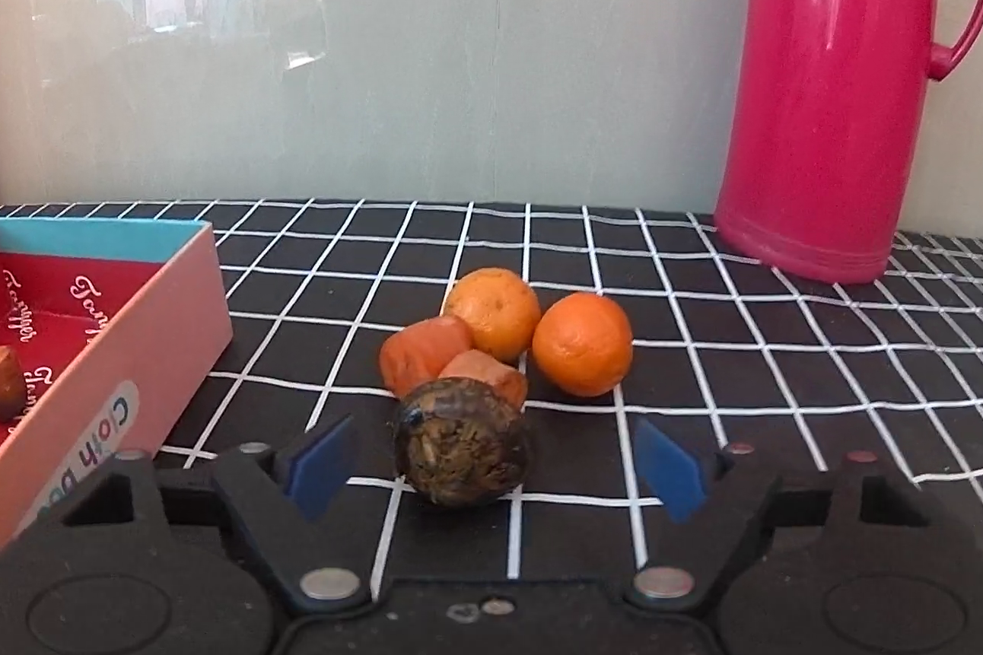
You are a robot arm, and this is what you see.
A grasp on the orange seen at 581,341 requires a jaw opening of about 3.7 centimeters.
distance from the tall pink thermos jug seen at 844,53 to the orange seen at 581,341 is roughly 23.2 centimeters
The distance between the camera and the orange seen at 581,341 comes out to 20.2 centimeters.
